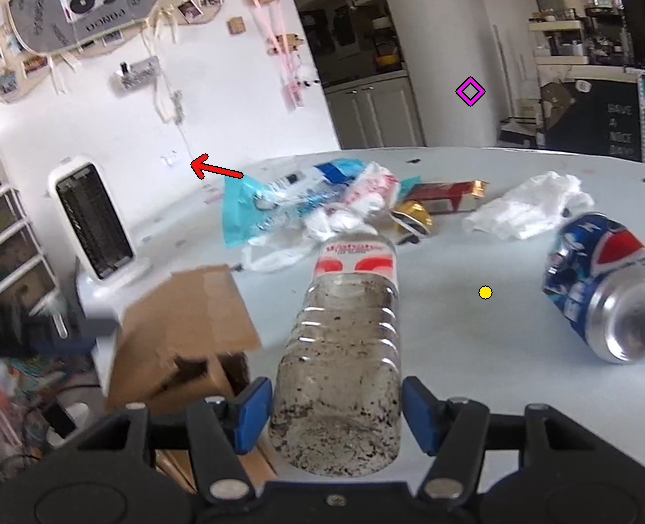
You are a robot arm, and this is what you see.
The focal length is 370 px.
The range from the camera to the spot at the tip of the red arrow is 1106 millimetres.
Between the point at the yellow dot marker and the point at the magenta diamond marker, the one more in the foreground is the point at the yellow dot marker.
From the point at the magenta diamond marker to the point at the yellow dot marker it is 2123 millimetres.
